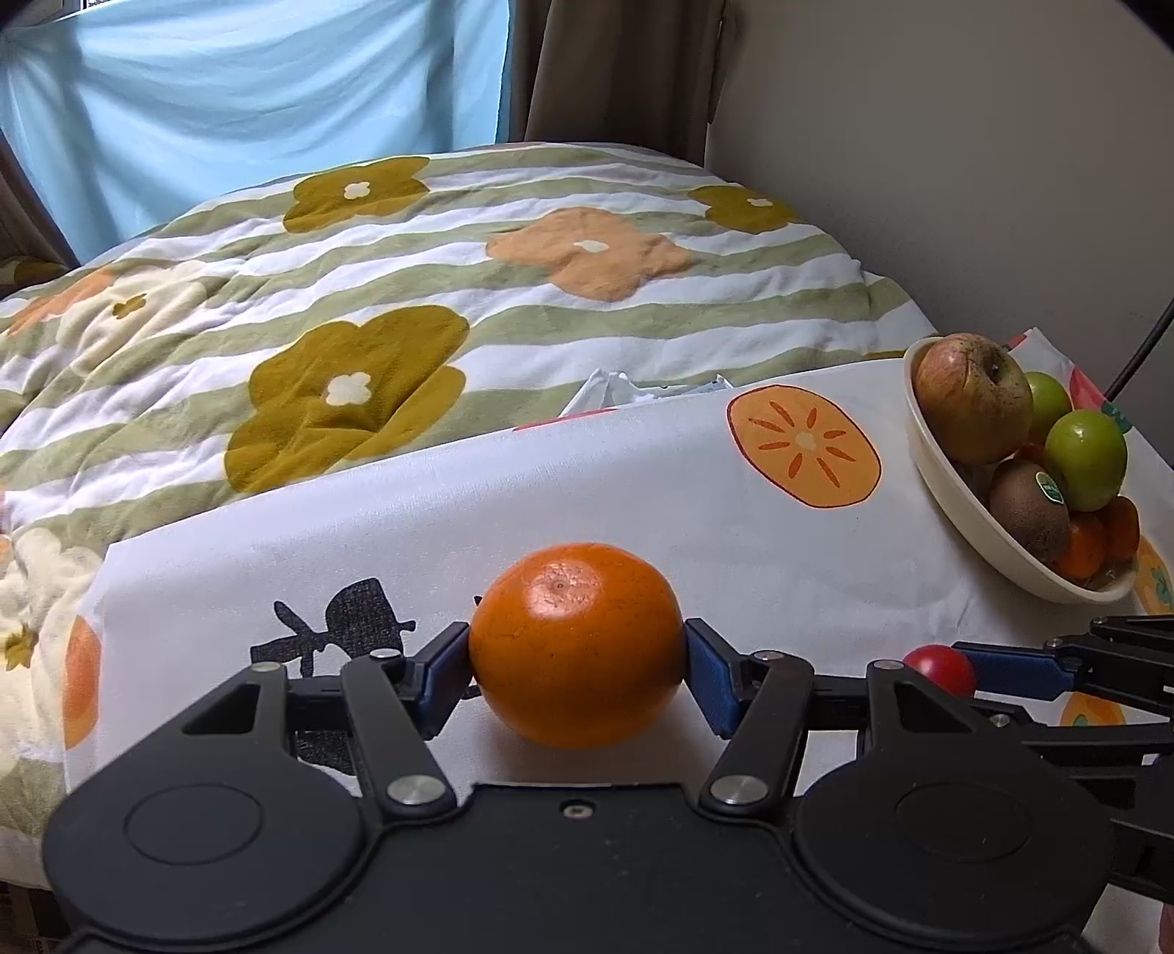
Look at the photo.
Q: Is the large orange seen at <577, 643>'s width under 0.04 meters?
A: No
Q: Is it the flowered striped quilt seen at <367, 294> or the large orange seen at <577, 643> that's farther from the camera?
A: The flowered striped quilt
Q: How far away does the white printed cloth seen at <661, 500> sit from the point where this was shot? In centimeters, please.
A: 23.1 centimeters
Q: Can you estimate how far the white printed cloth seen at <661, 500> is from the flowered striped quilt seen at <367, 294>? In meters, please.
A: 0.557 meters
